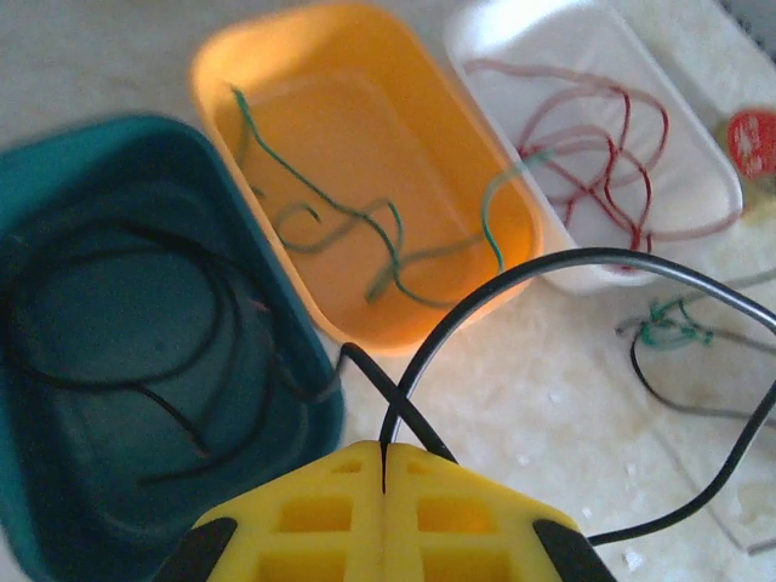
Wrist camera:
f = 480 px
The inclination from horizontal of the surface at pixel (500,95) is 2 deg.
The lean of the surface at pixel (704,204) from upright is 8 deg.
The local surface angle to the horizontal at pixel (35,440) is 84 deg.
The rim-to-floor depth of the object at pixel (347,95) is 6.2 cm.
